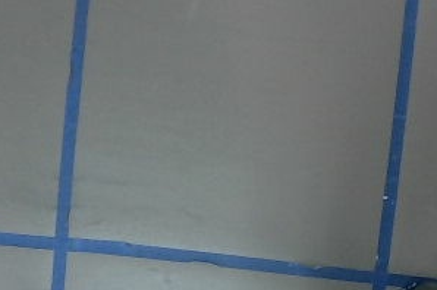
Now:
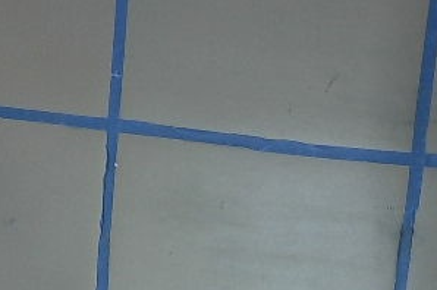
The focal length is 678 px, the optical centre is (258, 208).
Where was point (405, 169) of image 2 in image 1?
[49, 253]
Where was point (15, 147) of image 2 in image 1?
out of view
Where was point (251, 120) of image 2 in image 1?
out of view
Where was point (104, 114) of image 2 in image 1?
out of view
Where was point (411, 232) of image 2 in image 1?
out of view
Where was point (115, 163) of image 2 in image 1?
out of view
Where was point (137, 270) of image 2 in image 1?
out of view
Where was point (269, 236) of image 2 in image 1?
out of view
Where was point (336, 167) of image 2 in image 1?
out of view
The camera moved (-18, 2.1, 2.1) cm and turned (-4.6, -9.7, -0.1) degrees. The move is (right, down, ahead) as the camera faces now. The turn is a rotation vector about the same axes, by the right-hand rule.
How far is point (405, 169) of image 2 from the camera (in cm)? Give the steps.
Match in image 1: (49, 253)
Lens distortion: small
With the camera's turn undone = (49, 253) rotated by (4.6, 9.7, 0.1) degrees = (170, 197)
Shift in x = 170 - 405 = -235 px
Pixels from centre = 170 - 258 = -88 px
Depth = (focal length * move right - pixels from centre * move ahead) / shift = (678 * (-18) - (-88) * 2.1) / (-235) = (-12204 - (-184.8)) / (-235) = -12019.2 / (-235) = 51.1 cm
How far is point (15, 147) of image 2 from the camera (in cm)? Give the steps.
Match in image 1: out of view, so can't triangulate
Depth: about 56.6 cm
